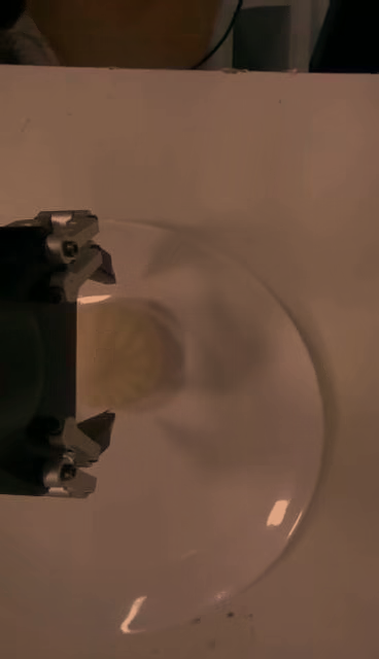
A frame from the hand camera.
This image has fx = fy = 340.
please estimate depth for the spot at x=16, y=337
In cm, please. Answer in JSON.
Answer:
{"estimate_cm": 12.4}
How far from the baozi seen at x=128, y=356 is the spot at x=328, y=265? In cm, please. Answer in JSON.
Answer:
{"estimate_cm": 17.4}
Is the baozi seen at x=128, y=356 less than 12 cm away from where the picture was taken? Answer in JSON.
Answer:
{"estimate": false}
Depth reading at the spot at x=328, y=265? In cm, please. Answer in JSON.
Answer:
{"estimate_cm": 26.8}
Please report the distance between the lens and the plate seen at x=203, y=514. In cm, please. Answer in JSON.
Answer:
{"estimate_cm": 27.0}
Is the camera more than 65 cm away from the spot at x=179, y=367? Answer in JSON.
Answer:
{"estimate": false}
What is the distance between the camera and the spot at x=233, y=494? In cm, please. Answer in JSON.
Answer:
{"estimate_cm": 26.8}
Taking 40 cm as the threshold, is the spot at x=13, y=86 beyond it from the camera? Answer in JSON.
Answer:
{"estimate": false}
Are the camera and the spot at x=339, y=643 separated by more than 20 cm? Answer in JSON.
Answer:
{"estimate": true}
